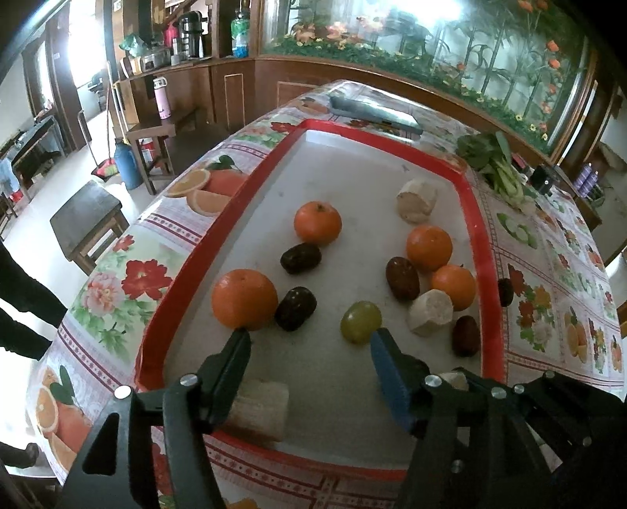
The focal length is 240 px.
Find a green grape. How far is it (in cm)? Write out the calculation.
Position in the image: (362, 318)
Edge pixels: (346, 340), (374, 304)
Size in the image = sqrt((374 - 346)^2 + (340 - 304)^2) = 46 px
True size: about 2.5 cm
Distance from the camera = focal length * true size / size in the image = 240 * 2.5 / 46 = 13.0 cm
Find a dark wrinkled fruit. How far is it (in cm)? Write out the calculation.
Position in the image: (297, 306)
Edge pixels: (278, 325), (310, 291)
Size in the image = sqrt((310 - 278)^2 + (325 - 291)^2) = 47 px
True size: about 2.6 cm
Distance from the camera = focal length * true size / size in the image = 240 * 2.6 / 47 = 13.3 cm
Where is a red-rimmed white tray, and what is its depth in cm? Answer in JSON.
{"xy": [340, 425], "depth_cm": 11.1}
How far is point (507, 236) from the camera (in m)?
0.220
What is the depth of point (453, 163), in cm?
29.7
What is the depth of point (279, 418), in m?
0.090
